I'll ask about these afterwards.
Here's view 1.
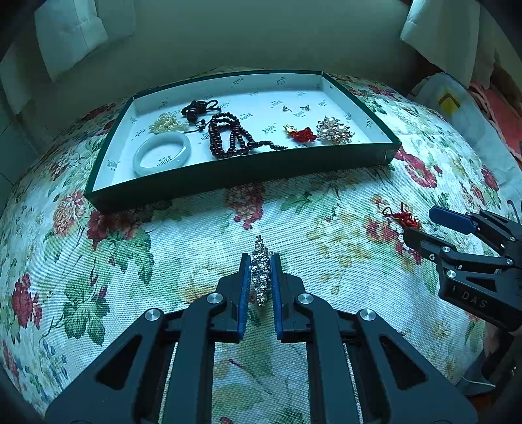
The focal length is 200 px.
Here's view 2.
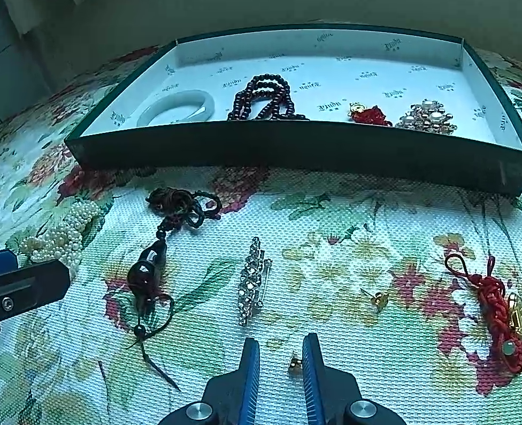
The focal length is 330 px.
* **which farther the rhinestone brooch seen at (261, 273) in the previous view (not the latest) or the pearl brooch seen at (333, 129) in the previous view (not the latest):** The pearl brooch
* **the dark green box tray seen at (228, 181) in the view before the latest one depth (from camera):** 0.171 meters
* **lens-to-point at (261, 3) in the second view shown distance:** 0.500 meters
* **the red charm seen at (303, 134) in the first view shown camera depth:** 0.205 meters
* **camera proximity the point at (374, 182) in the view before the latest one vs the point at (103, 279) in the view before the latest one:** The point at (103, 279) in the view before the latest one
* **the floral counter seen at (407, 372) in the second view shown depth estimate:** 0.110 meters
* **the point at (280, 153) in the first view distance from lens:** 0.155 meters
